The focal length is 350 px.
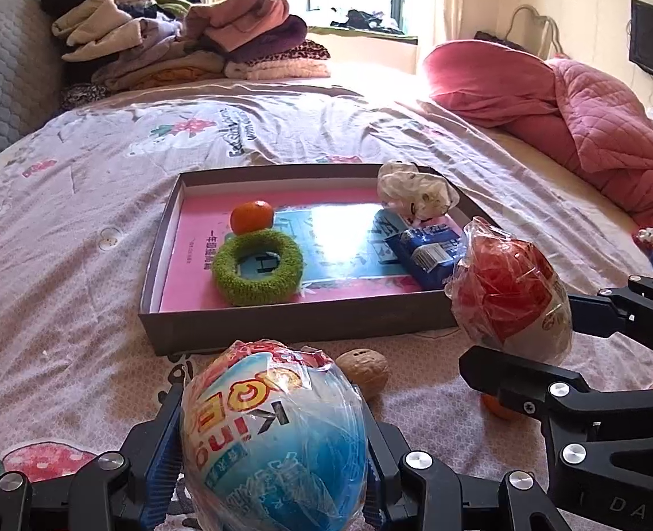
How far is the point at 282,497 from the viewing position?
0.062 metres

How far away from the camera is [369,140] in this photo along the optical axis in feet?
1.834

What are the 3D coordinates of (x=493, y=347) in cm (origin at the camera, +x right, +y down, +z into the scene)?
(6.6, 2.9, 12.4)

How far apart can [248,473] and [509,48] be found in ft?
3.510

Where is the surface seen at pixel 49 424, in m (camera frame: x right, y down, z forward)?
(-0.155, 0.089, 0.141)

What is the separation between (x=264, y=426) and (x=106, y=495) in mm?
39

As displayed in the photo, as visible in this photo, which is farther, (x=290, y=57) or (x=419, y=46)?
(x=419, y=46)

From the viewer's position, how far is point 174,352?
203mm

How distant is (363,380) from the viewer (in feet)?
0.565

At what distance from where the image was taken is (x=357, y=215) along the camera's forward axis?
358 mm

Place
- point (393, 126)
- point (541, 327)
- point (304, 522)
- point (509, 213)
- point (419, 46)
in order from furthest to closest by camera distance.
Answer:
point (419, 46)
point (393, 126)
point (509, 213)
point (541, 327)
point (304, 522)

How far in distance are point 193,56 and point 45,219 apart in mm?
1020

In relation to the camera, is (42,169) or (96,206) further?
(42,169)

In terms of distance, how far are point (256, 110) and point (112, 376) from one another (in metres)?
0.605

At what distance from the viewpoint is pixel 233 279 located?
0.230 metres

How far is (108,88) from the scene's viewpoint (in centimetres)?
97.9

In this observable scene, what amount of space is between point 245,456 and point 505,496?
0.062 meters

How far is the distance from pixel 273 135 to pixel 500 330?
1.659ft

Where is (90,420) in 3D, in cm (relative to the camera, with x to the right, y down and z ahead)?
(-12.9, 8.5, 15.1)

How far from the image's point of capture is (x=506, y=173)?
53.6cm

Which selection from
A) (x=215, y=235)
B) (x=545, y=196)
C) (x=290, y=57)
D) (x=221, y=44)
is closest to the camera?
(x=215, y=235)

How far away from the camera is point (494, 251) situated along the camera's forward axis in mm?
128

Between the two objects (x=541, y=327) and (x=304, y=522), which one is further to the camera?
(x=541, y=327)
